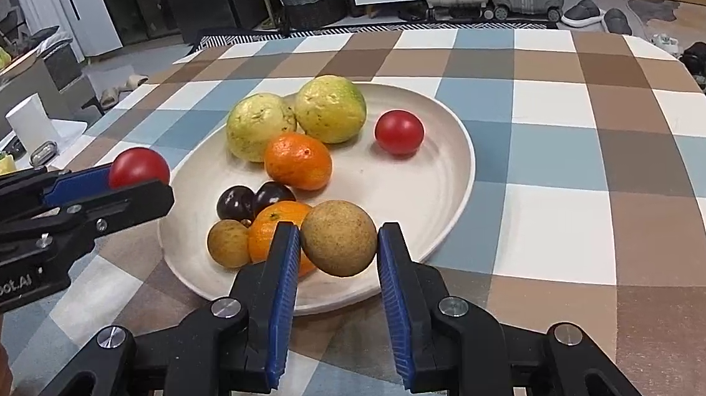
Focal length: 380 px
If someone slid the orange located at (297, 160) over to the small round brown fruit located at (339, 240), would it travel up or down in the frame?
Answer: Down
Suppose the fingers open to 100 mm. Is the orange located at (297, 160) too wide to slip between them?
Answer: No
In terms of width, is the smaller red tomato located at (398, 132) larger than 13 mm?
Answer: Yes
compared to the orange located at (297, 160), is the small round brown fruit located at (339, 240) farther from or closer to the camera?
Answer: Closer
